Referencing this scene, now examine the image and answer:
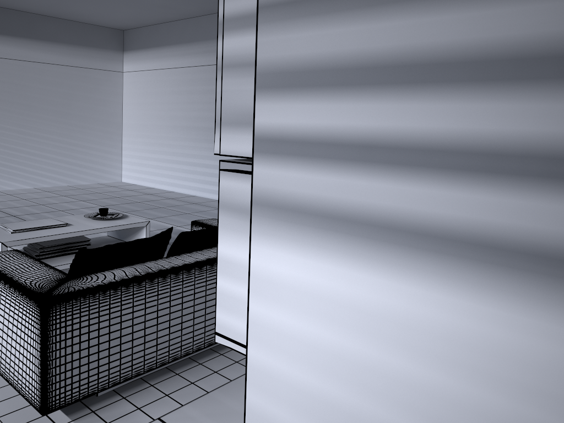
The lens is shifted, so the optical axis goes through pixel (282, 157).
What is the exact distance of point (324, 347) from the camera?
66 centimetres

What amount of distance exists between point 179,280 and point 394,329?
1.97m

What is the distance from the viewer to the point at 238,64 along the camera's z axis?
40.1 inches

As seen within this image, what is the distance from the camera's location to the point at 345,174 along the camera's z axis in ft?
2.07

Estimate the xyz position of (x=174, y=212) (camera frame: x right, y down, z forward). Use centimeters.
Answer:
(-150, 77, 676)

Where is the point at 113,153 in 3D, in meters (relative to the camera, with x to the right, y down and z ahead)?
(-3.38, -0.07, 9.76)

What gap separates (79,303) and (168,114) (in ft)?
23.1

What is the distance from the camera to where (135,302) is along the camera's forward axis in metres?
2.23

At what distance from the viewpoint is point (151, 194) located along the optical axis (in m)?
8.41

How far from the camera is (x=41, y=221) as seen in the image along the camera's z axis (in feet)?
13.1

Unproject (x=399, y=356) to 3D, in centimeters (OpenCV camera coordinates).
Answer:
(14, 24, 59)

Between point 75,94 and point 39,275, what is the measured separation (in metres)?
7.61

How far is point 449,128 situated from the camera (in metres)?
0.54

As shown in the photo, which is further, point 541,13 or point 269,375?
point 269,375

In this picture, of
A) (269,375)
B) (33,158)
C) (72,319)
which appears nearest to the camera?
(269,375)

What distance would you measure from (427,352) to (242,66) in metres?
0.66

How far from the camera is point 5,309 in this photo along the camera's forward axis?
2.17 metres

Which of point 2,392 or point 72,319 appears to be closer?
point 72,319

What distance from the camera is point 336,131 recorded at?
64cm

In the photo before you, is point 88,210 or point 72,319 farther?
point 88,210

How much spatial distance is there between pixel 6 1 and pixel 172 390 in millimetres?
7446

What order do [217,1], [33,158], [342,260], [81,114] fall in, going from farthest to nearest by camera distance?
[81,114]
[33,158]
[217,1]
[342,260]

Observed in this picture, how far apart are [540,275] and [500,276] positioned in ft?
0.13
